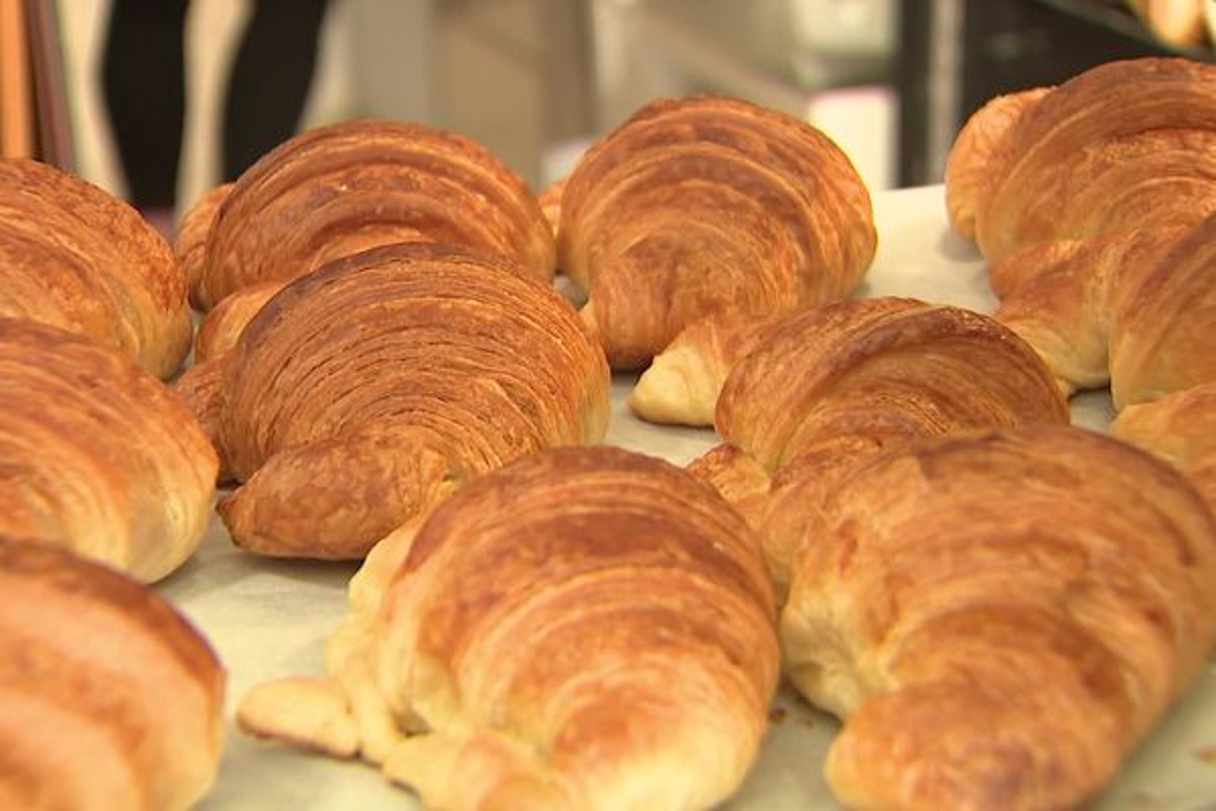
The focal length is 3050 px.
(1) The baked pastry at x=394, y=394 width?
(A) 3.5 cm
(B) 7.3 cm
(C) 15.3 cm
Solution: B
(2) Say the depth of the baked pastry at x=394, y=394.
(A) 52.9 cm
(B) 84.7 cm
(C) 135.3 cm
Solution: B
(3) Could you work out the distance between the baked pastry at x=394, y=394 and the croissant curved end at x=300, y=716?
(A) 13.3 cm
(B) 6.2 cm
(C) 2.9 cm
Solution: A
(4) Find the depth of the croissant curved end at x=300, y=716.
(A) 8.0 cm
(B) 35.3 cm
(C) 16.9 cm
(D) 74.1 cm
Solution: D
